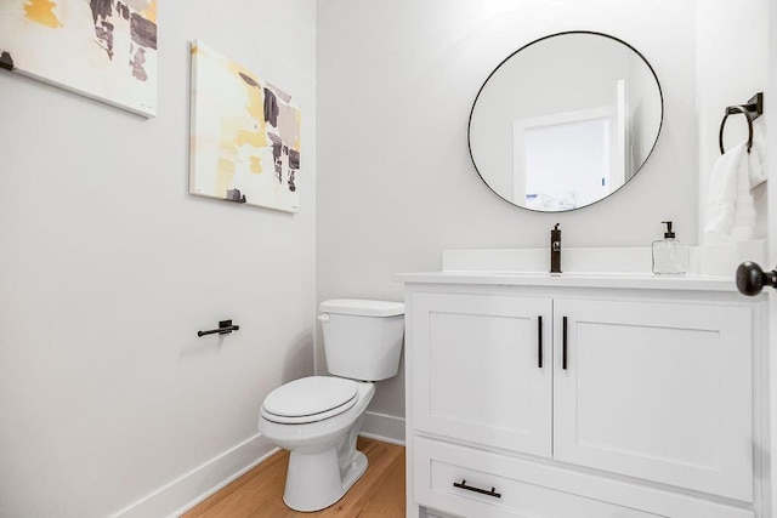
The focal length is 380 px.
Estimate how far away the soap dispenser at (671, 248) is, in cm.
134.9
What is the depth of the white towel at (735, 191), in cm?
100.7
